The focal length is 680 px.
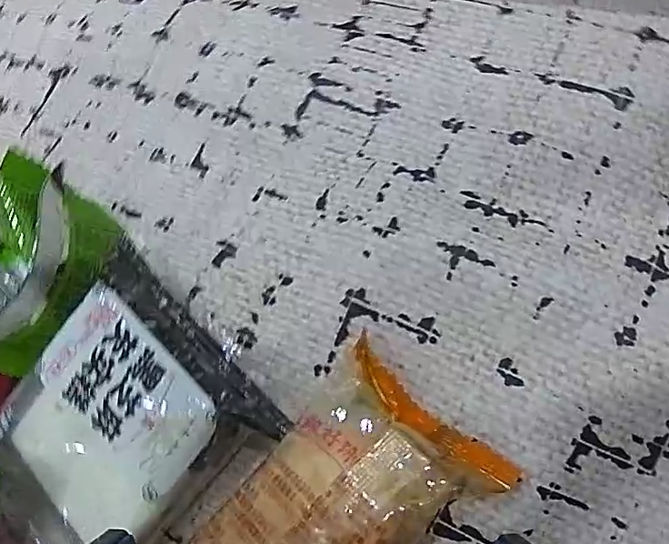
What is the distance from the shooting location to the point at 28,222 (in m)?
0.16

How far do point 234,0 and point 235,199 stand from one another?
7.8 cm

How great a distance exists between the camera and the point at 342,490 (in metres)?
0.13

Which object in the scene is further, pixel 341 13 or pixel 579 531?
pixel 341 13

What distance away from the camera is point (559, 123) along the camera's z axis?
16.6 centimetres

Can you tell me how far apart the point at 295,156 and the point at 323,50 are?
0.120 feet

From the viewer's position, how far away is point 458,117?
17.8 cm

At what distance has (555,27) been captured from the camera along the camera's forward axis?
0.17m

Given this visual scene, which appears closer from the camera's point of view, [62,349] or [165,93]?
[62,349]

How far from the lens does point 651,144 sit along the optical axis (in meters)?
0.15

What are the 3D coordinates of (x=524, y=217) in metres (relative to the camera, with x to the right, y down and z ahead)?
(0.046, -0.014, 0.162)

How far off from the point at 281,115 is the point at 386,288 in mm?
65

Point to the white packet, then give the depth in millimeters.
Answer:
(118, 434), 150 millimeters

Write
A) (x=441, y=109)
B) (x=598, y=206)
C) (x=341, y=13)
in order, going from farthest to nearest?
(x=341, y=13), (x=441, y=109), (x=598, y=206)

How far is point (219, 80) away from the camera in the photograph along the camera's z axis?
0.682 ft

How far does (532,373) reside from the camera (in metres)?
0.15

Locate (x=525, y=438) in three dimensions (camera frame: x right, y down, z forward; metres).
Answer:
(0.042, 0.036, 0.143)

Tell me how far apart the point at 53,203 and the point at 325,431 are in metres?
0.10
